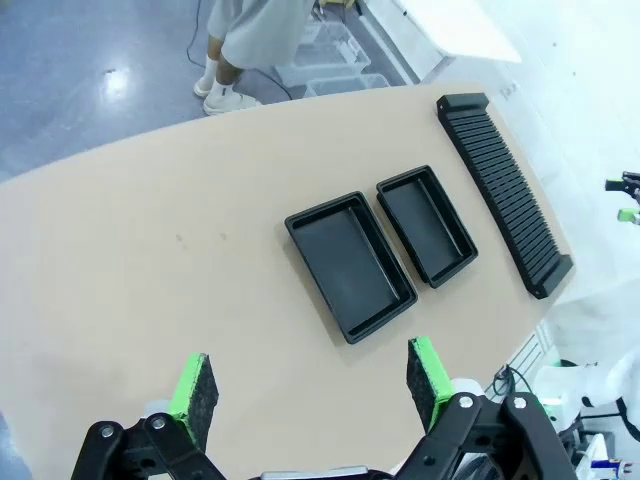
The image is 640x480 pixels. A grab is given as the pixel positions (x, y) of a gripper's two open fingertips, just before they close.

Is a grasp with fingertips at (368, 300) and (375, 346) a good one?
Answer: Yes

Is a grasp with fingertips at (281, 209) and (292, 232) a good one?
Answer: No

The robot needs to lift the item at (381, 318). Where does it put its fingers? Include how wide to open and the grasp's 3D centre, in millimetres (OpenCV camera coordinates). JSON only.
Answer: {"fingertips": [[372, 309], [384, 328]], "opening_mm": 33, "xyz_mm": [88, 108, 508]}

